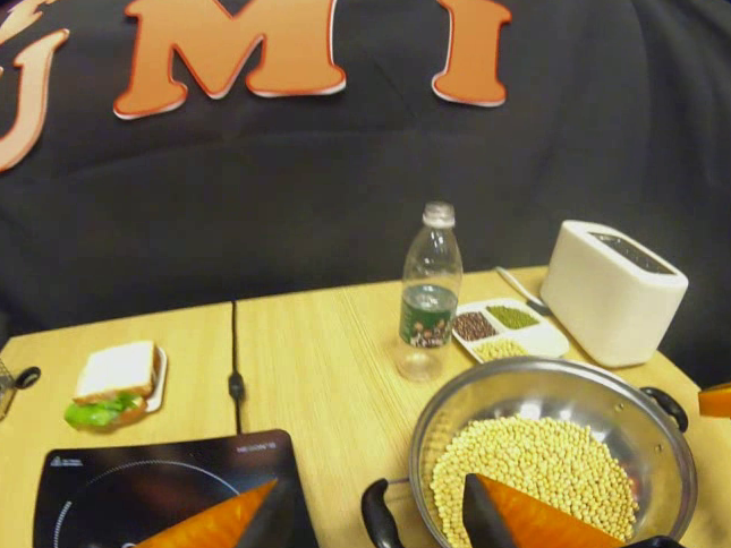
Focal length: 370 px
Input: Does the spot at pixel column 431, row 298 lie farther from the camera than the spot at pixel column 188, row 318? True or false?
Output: False.
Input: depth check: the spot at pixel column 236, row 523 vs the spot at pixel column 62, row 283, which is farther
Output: The spot at pixel column 62, row 283.
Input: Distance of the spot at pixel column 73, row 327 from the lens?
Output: 20.2 in.
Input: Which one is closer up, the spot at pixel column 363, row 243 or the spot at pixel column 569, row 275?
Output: The spot at pixel column 569, row 275.
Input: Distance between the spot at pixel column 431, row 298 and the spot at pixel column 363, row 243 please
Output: 12.5 in.
